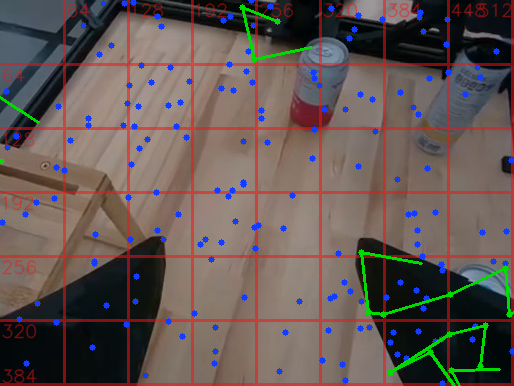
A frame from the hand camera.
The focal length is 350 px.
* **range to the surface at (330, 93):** 0.479 meters
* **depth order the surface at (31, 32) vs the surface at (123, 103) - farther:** The surface at (31, 32)
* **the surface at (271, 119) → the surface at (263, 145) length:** 0.053 meters
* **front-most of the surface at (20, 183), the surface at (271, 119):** The surface at (20, 183)
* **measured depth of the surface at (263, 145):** 0.530 meters
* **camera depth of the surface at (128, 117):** 0.545 meters
